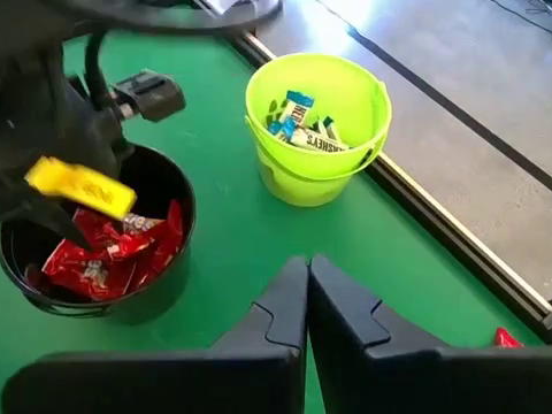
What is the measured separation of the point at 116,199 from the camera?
207 mm

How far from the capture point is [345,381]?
6.7 centimetres

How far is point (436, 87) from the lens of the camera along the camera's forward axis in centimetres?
192.6

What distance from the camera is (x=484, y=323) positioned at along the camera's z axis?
383mm

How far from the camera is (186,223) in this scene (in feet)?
1.017

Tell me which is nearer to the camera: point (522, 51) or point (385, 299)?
point (385, 299)

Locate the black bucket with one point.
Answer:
(97, 246)

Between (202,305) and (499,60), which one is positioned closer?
(202,305)

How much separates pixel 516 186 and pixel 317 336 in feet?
6.056

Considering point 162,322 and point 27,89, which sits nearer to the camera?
point 27,89

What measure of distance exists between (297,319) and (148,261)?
0.917 feet

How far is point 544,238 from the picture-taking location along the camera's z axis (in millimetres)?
1472

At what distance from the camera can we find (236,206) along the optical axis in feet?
1.428

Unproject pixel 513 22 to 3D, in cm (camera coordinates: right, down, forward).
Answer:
(151.9, -118.2, 236.1)

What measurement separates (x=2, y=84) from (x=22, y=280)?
0.496 ft

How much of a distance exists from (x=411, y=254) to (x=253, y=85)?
0.253 metres

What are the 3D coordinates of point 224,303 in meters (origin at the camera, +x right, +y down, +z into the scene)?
(-0.051, 0.096, 0.373)

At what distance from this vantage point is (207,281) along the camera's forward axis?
38.3 cm
